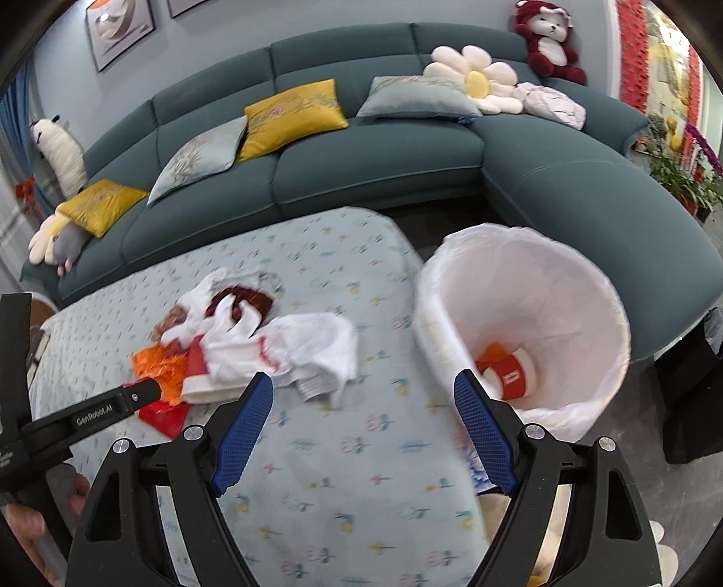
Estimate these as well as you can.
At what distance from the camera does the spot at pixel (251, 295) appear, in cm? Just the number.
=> 32.3
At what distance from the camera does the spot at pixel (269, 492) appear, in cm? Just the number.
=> 19.7
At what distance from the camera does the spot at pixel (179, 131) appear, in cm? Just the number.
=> 100.2
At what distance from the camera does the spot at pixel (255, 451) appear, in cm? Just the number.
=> 22.4
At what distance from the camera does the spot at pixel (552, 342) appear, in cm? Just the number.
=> 35.4
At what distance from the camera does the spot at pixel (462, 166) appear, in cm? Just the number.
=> 77.9
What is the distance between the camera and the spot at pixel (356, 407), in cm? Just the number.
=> 24.2
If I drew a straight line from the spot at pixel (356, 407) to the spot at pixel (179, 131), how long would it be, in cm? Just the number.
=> 155.4
